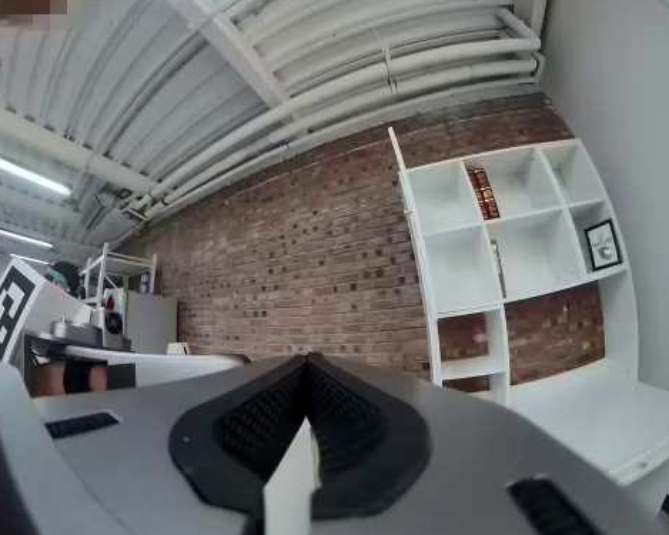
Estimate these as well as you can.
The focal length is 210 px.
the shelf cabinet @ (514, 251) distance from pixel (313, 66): 170 cm
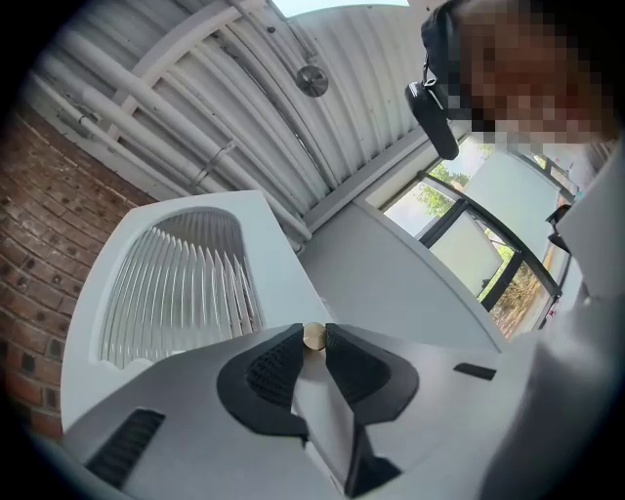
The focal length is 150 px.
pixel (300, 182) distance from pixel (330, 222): 53 cm
